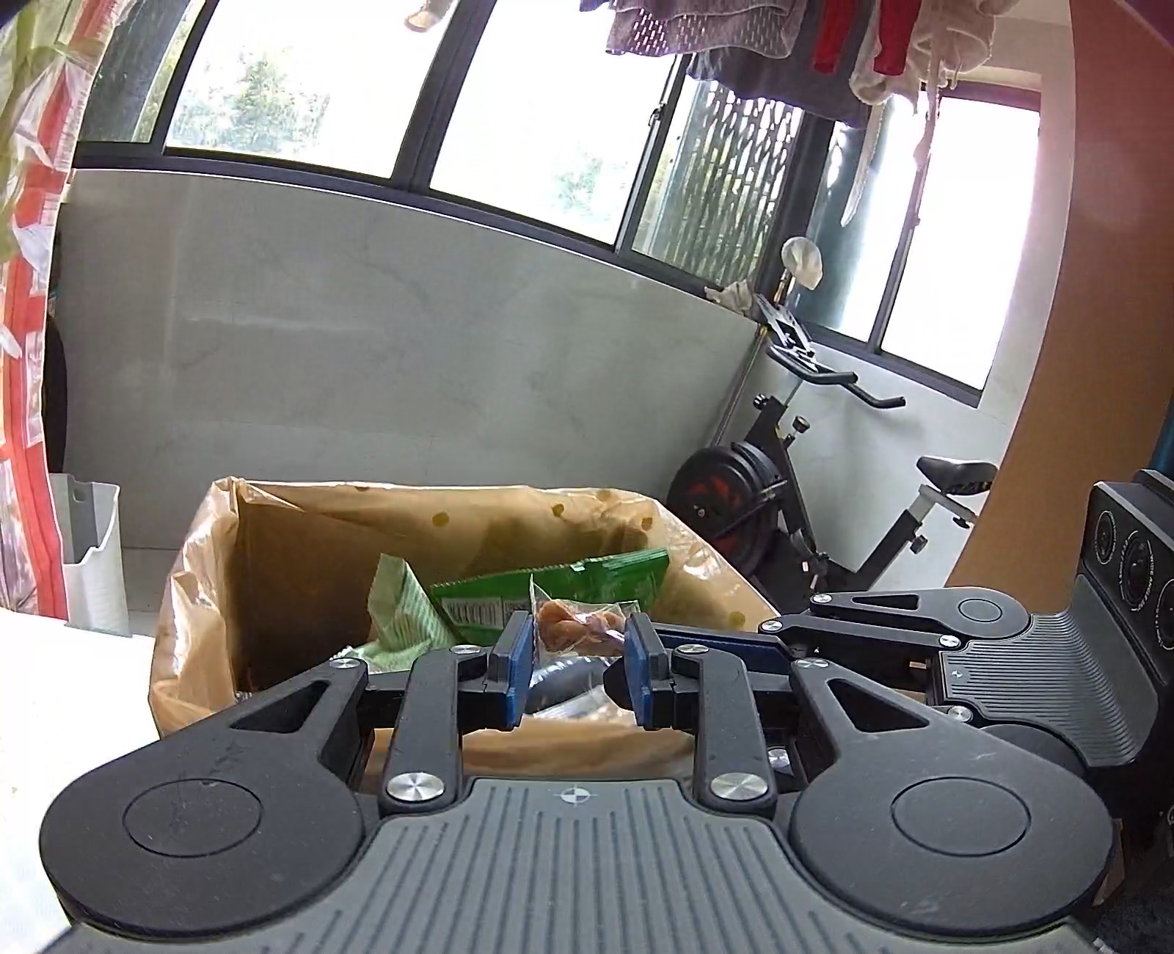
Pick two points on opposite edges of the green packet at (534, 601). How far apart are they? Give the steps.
True size ≈ 11.7 cm
Edges: (447, 617), (663, 578)
Apparent size = √((663 - 447)² + (617 - 578)²) = 219 px
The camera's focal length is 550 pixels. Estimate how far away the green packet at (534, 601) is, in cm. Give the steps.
Distance from the camera = focal length · true size / apparent size = 550 · 11.7 / 219 = 29.4 cm
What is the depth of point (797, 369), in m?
1.37
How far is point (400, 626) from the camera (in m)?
0.25
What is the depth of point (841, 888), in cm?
4.0
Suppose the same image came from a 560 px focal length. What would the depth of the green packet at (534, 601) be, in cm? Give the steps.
Distance from the camera = focal length · true size / apparent size = 560 · 11.7 / 219 = 29.9 cm
